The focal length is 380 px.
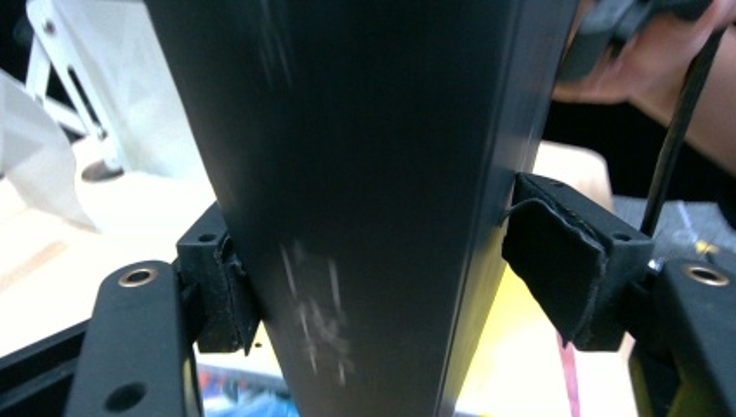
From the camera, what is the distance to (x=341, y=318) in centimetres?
7.7

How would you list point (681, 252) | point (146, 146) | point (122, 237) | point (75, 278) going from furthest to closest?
1. point (681, 252)
2. point (146, 146)
3. point (122, 237)
4. point (75, 278)

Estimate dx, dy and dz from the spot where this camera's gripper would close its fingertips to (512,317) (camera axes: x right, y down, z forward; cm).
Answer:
(8.9, 7.1, 14.3)

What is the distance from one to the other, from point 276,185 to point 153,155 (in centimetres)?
37.5

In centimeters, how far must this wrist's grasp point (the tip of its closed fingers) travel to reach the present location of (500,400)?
15.1

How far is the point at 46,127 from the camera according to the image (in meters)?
0.24

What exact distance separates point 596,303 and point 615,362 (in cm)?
22.9

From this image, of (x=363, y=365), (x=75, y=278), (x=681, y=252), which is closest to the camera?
(x=363, y=365)

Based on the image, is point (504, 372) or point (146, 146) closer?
point (504, 372)

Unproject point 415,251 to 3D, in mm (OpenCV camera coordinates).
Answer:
(8, 7, 61)

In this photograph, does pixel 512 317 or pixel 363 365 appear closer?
pixel 363 365

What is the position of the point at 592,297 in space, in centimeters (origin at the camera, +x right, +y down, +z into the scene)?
(4.2, 1.7, 7.0)

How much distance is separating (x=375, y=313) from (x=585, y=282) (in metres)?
0.04

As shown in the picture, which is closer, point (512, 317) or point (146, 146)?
point (512, 317)

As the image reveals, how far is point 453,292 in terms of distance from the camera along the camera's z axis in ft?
0.21

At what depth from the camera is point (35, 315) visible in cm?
26.5

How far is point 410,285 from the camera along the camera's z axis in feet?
0.22

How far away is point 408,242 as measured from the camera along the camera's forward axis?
0.06 metres

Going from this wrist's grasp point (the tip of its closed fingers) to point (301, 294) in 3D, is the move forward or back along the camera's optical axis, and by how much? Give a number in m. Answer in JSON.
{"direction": "back", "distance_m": 0.035}

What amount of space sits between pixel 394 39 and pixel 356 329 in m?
0.06

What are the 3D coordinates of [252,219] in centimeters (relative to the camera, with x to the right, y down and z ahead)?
(-2.1, 0.2, 6.9)

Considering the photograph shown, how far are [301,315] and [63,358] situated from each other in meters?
0.04

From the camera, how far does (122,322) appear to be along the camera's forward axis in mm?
60

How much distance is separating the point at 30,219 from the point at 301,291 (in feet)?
1.30

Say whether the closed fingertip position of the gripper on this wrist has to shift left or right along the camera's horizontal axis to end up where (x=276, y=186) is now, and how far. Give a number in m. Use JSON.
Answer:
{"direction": "left", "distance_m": 0.025}

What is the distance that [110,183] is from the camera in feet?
1.27

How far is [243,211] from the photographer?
6.9 centimetres
